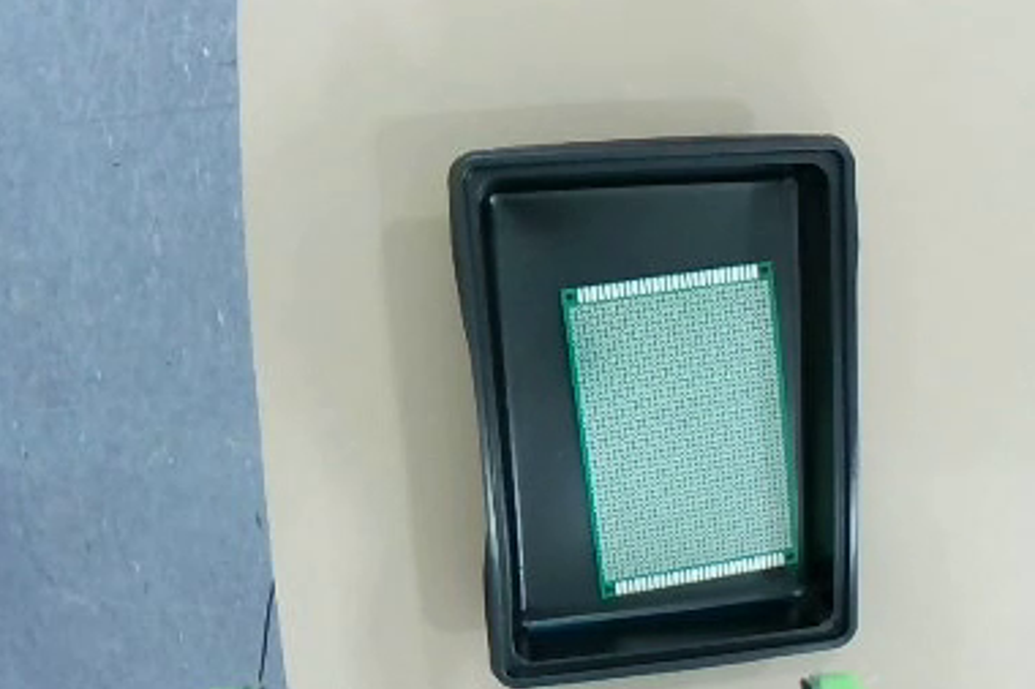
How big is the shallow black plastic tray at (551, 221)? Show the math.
True size ≈ 18.7 cm
Opposite edges: (648, 142), (681, 664)
Size in pixels = √((681 - 648)² + (664 - 142)²) = 523 px
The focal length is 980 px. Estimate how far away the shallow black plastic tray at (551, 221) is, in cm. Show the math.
Depth = focal length × true size / size in pixels = 980 × 18.7 / 523 = 35.0 cm
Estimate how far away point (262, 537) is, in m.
1.244
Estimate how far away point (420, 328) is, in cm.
34.8
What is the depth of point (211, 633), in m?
1.261
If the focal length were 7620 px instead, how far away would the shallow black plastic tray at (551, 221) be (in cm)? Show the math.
Depth = focal length × true size / size in pixels = 7620 × 18.7 / 523 = 272.5 cm
